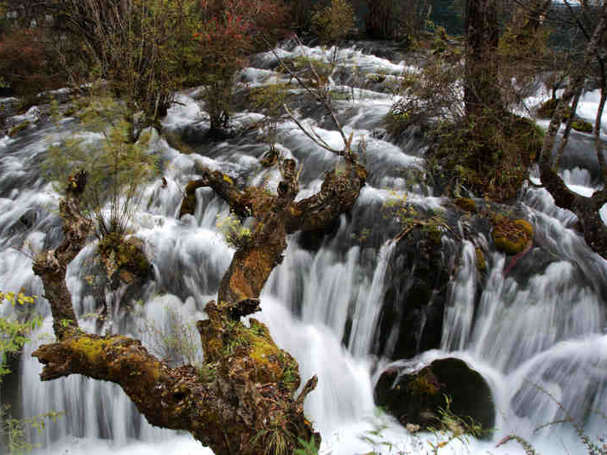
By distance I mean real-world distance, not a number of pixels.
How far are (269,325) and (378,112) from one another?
262 inches

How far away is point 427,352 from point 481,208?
8.30 ft

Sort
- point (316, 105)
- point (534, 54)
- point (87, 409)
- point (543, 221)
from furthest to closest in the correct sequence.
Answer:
point (316, 105)
point (534, 54)
point (543, 221)
point (87, 409)

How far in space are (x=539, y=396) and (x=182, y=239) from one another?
5446mm

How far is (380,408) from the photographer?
16.0 ft

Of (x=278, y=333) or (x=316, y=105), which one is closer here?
(x=278, y=333)

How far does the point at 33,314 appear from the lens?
16.5 feet

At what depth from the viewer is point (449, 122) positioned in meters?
7.46

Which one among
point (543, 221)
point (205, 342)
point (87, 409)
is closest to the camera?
point (205, 342)

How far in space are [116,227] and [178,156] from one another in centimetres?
359

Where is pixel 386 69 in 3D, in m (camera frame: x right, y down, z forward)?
(2.74, -5.23, 12.70)

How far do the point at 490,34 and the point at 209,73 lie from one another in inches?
229

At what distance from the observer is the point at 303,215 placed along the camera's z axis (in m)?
5.62

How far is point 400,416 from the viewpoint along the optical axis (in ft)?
15.5

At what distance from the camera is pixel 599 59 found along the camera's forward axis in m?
4.55

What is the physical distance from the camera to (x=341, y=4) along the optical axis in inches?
452

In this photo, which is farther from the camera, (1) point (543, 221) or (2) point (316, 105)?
(2) point (316, 105)

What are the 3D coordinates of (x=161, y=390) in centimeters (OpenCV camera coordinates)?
(-112, 128, 296)

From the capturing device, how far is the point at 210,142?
9789mm

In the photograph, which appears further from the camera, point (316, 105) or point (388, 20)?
point (388, 20)

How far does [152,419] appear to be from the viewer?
296 centimetres

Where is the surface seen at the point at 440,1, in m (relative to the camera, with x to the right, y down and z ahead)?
(7.24, -12.02, 20.46)

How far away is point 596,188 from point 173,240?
24.6 ft
